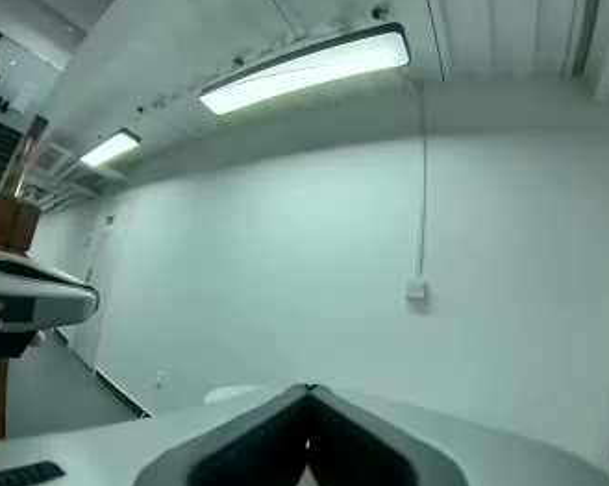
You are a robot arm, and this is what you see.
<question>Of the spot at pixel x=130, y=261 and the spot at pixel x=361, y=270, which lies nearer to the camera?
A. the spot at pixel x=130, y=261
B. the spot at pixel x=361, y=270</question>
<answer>B</answer>
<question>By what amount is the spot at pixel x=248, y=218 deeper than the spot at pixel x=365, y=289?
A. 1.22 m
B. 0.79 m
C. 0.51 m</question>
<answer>C</answer>
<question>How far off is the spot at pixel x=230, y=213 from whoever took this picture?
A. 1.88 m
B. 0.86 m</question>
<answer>A</answer>
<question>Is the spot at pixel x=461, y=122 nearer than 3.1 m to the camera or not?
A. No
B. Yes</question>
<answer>B</answer>
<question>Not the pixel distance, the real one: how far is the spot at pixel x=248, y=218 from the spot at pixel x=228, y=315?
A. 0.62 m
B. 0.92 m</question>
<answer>A</answer>
